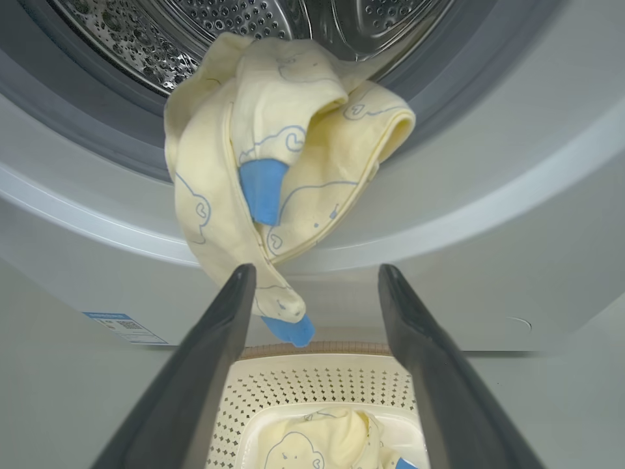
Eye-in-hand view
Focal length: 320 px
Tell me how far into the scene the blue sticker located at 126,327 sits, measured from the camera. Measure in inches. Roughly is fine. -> Around 17 in
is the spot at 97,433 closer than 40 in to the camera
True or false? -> True
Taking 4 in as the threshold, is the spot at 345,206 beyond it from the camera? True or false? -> True
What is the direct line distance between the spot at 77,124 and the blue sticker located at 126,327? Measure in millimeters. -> Around 326 mm
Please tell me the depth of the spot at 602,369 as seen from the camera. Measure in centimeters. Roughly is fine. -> Around 39 cm
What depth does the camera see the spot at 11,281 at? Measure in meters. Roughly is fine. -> Around 0.65 m
